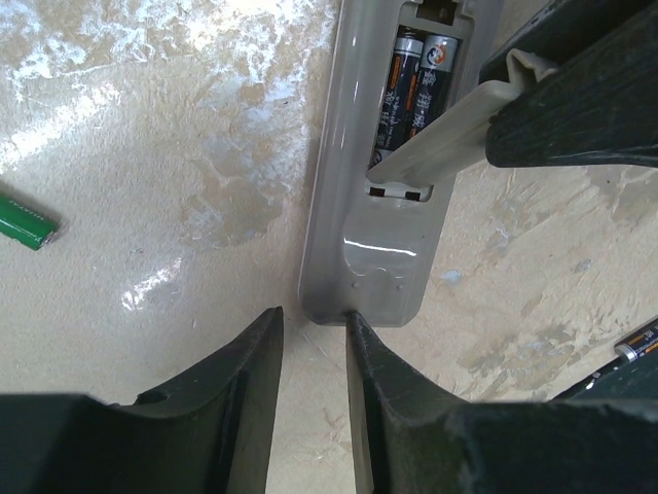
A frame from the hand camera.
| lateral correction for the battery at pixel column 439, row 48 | Right |
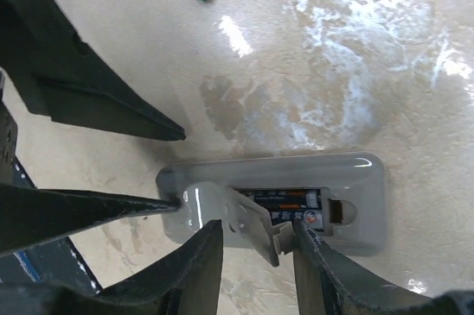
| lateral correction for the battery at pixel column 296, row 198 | Right |
